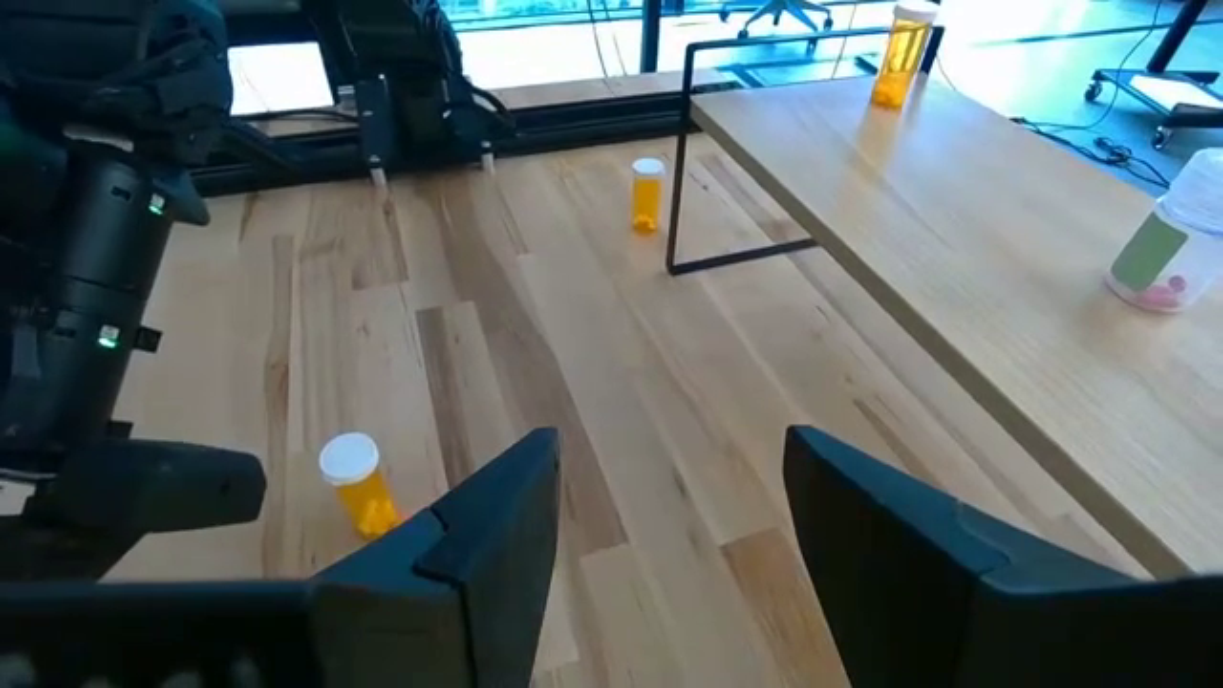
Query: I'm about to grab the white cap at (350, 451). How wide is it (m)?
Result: 0.027 m
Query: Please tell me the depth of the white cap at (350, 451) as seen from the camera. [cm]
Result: 29.7 cm
